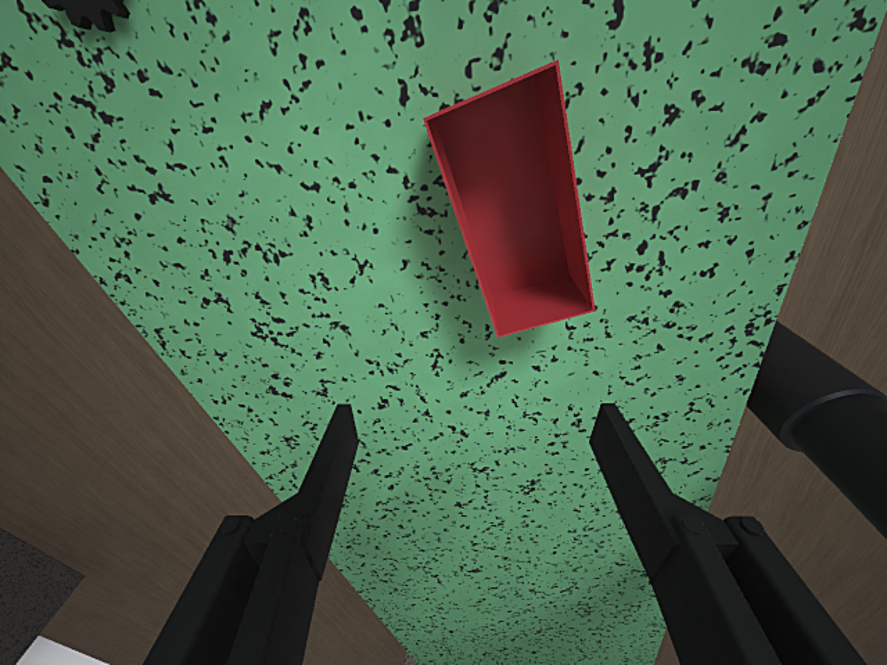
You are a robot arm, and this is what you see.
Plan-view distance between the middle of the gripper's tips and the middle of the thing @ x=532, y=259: 0.053 meters
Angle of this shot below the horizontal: 56 degrees
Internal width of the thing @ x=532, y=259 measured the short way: 0.064 meters
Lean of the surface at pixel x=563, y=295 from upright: 0 degrees
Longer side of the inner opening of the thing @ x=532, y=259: 0.138 meters
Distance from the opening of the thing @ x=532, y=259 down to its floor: 0.058 meters
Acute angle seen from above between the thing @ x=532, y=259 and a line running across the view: 70 degrees
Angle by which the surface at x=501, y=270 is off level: 0 degrees
